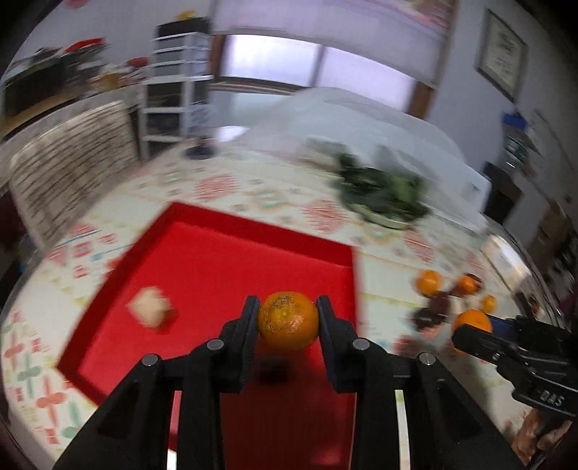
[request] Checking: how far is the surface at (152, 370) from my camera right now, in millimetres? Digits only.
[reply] 60
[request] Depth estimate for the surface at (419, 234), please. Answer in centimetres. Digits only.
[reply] 37.9
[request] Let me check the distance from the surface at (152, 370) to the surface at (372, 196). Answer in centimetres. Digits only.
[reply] 35.1
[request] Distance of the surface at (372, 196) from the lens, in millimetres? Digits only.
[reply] 332
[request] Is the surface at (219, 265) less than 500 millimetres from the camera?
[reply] Yes
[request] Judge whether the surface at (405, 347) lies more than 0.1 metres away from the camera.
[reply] Yes
